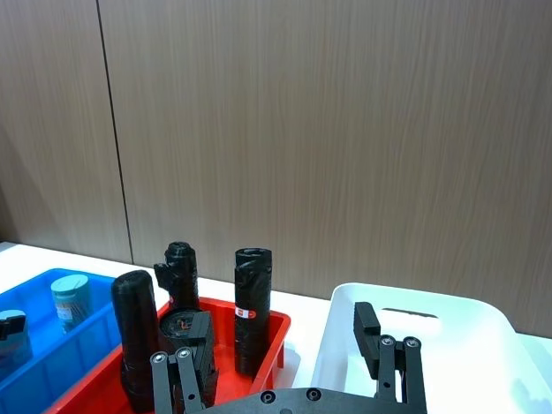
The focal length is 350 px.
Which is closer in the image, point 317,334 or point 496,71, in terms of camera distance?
point 496,71

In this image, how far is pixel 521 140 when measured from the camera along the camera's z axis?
1.511ft

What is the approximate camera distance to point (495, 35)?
17.17 inches

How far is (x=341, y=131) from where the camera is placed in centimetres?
53.4

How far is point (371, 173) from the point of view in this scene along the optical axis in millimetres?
538

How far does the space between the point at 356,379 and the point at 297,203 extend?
11.01 inches

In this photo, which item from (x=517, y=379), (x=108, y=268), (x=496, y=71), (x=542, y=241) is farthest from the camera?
(x=108, y=268)

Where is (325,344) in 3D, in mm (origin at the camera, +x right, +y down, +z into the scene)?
(53, 148, 371)

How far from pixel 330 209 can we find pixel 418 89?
0.220 m

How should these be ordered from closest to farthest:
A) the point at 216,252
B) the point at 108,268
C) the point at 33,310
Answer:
the point at 33,310, the point at 216,252, the point at 108,268

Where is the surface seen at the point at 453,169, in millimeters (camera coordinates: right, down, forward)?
(256, -53, 499)

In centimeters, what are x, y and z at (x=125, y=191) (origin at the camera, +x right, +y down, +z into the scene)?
(-30.0, -3.2, 69.3)

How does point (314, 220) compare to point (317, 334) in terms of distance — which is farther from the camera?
point (314, 220)

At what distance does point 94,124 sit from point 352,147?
495 millimetres

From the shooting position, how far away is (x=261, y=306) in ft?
1.400

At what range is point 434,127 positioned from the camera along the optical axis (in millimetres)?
490

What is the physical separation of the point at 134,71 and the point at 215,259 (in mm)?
373

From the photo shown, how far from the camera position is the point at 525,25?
1.391 feet

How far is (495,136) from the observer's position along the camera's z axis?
0.469 metres

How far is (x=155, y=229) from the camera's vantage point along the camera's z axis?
0.699 meters

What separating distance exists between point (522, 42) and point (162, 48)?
52.5 cm

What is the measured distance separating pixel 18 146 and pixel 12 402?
584mm
